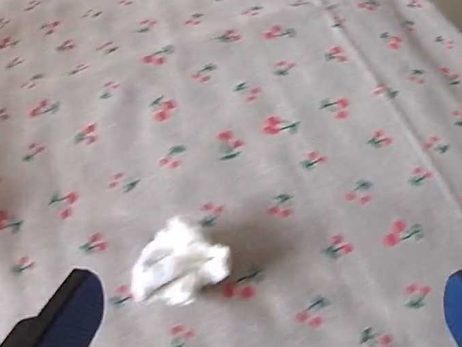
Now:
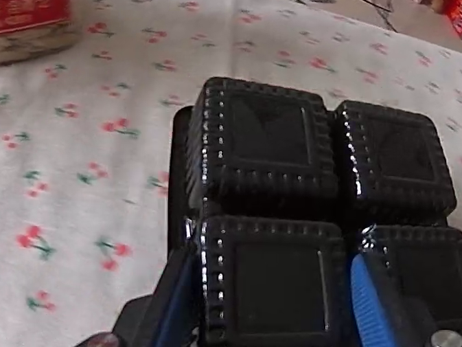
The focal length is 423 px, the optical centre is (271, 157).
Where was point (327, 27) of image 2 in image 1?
[21, 1]
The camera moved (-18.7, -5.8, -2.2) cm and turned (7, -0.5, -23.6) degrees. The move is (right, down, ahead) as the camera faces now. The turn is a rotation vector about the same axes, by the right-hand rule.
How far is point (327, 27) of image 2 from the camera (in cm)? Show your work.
In image 1: (21, 1)
Lens distortion: too large to triangulate
Estimated depth ~ 32.8 cm
